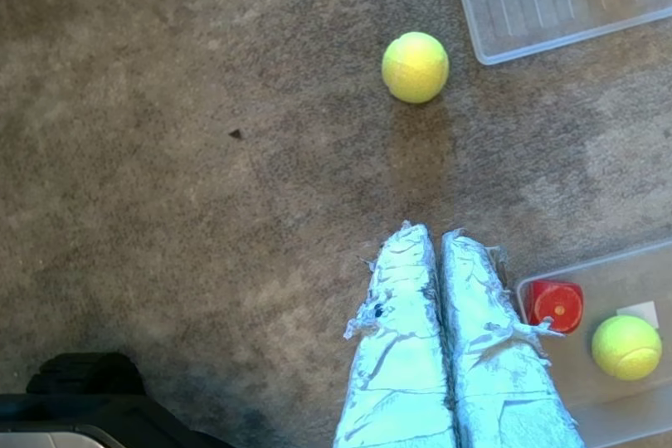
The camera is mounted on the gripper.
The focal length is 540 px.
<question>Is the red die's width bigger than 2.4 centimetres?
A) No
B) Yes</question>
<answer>B</answer>
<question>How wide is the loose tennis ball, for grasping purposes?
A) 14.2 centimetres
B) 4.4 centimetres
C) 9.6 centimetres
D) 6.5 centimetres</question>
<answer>D</answer>
